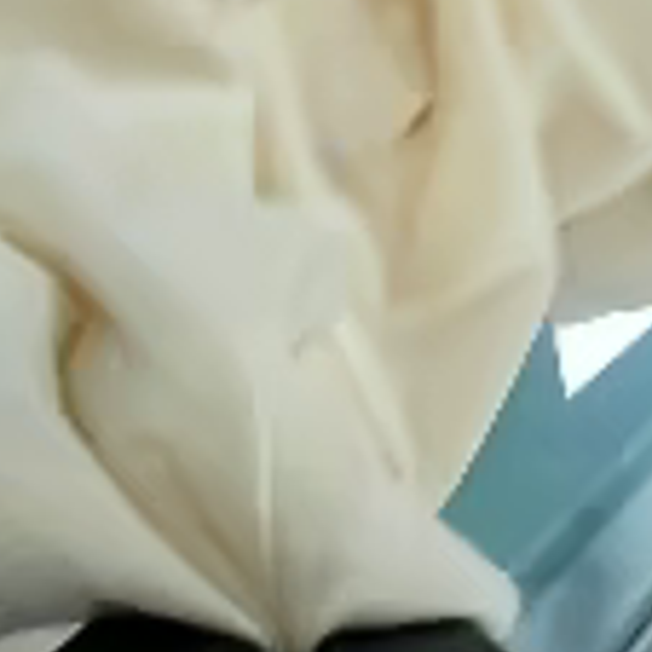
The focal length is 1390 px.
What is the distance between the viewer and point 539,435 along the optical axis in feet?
1.823

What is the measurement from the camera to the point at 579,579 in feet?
1.907

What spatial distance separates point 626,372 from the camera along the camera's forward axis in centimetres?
61.7

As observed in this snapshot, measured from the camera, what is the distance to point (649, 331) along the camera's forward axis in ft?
2.097

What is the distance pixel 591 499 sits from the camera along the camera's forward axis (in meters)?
0.590

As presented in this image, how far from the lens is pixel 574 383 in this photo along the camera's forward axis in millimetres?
579

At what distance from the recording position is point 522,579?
54.4cm

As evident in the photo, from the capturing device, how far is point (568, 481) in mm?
575
